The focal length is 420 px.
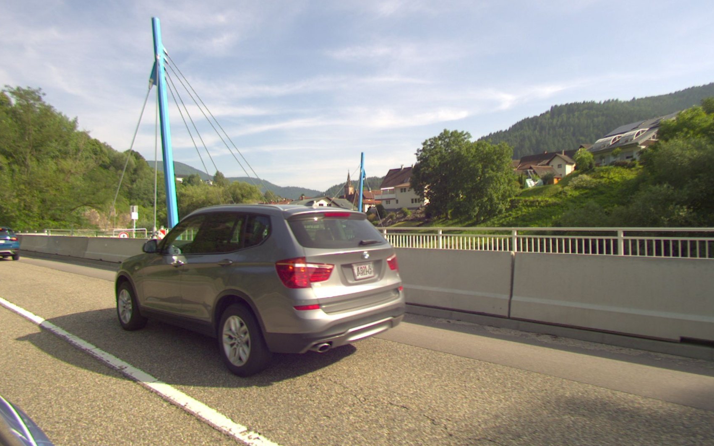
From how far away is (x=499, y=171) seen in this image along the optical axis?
224ft

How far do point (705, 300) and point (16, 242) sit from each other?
22.8 meters

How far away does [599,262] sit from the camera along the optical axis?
5207mm

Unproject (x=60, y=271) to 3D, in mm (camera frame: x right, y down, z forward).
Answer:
(-10512, 1685, 14798)

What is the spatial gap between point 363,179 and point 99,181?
125 feet

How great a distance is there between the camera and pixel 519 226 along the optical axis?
65.3 metres

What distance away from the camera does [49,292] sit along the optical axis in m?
9.87

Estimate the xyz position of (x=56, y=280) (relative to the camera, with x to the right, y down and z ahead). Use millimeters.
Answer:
(-8771, 1629, 12188)

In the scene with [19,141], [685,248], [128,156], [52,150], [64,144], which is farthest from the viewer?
[64,144]

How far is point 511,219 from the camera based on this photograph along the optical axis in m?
69.8

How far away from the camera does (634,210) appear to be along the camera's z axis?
39.2 metres

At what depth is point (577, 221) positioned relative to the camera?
4800 cm

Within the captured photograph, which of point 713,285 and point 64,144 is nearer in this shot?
point 713,285

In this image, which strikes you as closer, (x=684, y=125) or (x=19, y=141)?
(x=19, y=141)

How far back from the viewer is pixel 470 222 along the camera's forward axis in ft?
260

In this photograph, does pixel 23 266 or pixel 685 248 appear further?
pixel 23 266

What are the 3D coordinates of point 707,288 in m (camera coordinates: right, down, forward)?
(3.71, 0.67, 4.48)

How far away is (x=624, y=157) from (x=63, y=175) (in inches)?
3369

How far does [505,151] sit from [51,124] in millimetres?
61057

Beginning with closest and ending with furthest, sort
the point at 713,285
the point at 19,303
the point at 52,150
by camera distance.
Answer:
the point at 713,285
the point at 19,303
the point at 52,150

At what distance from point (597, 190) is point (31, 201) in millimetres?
73476

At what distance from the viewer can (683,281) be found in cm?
462

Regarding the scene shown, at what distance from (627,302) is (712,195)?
42.4m
